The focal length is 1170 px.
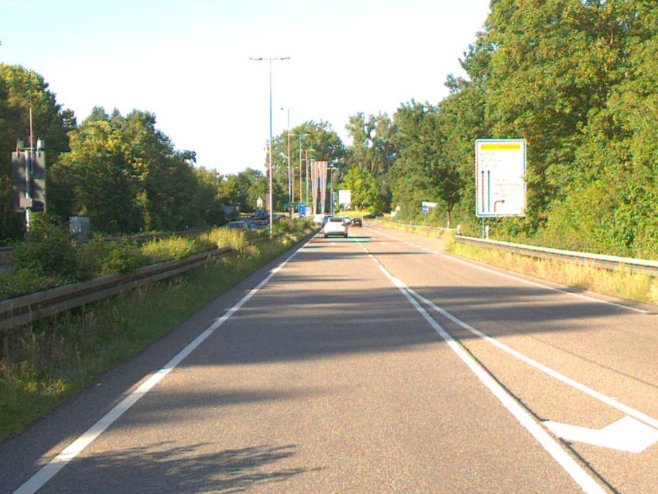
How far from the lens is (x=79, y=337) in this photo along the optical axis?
1448 centimetres

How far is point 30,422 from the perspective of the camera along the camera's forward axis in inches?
367

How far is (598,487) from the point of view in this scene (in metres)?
7.10

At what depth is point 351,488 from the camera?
23.0 ft

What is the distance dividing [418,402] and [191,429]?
234cm

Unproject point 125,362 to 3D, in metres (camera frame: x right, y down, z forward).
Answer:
(-2.29, 1.24, 13.33)

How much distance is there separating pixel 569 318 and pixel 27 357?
1068 centimetres

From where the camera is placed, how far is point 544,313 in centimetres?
2065

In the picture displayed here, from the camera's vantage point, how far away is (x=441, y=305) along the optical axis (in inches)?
889

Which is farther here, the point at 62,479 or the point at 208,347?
the point at 208,347

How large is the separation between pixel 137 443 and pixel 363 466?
1739 mm

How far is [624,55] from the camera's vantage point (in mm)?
53753

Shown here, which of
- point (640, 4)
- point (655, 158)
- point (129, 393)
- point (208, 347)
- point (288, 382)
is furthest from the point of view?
point (640, 4)

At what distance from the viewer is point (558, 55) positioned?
47.5 m

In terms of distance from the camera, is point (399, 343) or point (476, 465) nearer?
point (476, 465)

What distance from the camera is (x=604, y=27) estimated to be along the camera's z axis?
49.4 m

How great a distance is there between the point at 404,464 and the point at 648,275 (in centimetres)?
1710

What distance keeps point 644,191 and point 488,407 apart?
2631cm

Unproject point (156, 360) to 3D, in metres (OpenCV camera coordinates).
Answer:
(-1.96, 1.23, 13.47)

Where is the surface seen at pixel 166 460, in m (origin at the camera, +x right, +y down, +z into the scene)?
(-1.07, 1.34, 7.84)

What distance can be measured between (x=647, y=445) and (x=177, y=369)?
585 centimetres

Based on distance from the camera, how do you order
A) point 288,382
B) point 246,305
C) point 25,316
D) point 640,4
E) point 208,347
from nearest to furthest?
1. point 288,382
2. point 25,316
3. point 208,347
4. point 246,305
5. point 640,4

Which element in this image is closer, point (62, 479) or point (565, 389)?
point (62, 479)
